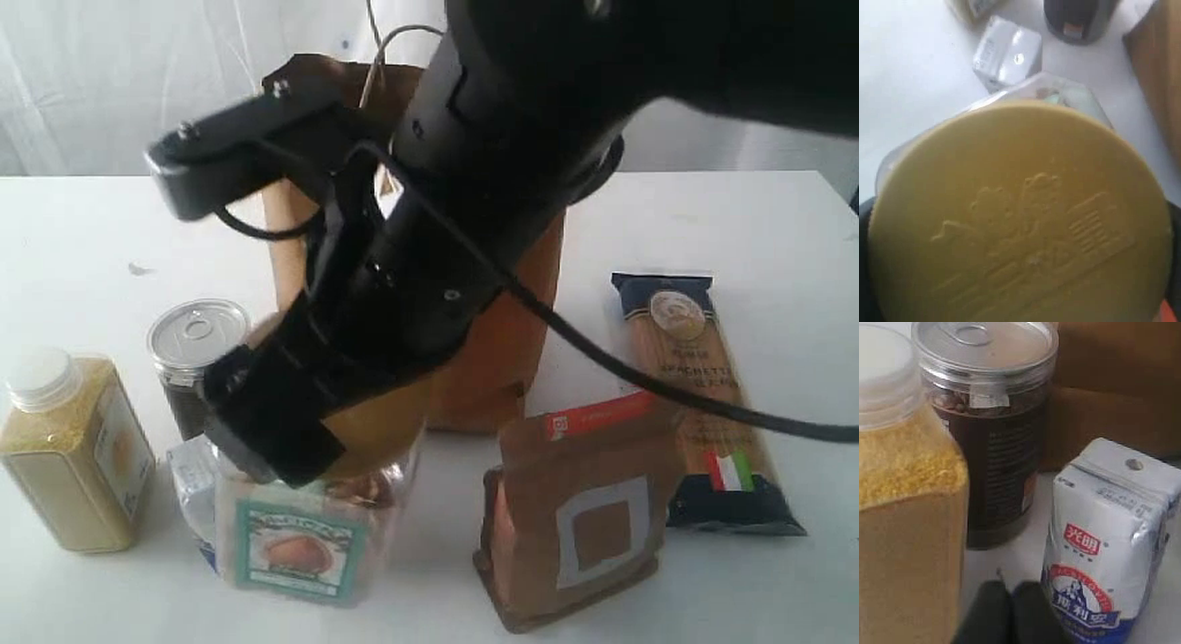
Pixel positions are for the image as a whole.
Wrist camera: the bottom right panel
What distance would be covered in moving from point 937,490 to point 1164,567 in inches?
7.75

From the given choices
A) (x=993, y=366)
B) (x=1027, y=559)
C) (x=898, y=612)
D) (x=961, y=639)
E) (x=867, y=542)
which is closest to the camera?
(x=961, y=639)

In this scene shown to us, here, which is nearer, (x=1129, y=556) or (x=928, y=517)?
(x=928, y=517)

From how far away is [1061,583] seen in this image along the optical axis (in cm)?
25.7

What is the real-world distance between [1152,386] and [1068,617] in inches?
5.93

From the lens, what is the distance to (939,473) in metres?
0.18

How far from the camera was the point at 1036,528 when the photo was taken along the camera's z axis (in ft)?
1.15

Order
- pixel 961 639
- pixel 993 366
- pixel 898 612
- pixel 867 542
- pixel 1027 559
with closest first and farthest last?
pixel 961 639, pixel 867 542, pixel 898 612, pixel 993 366, pixel 1027 559

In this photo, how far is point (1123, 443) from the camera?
366 millimetres

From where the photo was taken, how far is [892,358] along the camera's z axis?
0.18 m

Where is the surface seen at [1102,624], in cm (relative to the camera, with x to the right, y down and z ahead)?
(3.7, 6.4, 25.9)

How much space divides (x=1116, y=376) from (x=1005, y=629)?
255 millimetres

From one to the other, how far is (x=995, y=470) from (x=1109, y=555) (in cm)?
8.8

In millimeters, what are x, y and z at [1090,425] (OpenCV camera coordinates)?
(43, -35, 348)

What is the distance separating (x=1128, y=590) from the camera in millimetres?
242

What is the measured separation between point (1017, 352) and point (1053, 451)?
0.10 m

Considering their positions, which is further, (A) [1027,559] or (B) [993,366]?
(A) [1027,559]

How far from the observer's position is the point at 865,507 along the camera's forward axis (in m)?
0.17

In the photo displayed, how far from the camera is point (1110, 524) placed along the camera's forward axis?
0.732ft

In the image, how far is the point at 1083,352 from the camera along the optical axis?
312 mm

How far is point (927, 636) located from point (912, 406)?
0.323 feet

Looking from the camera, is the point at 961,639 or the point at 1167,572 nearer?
the point at 961,639

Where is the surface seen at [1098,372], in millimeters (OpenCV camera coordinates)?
(44, -63, 322)
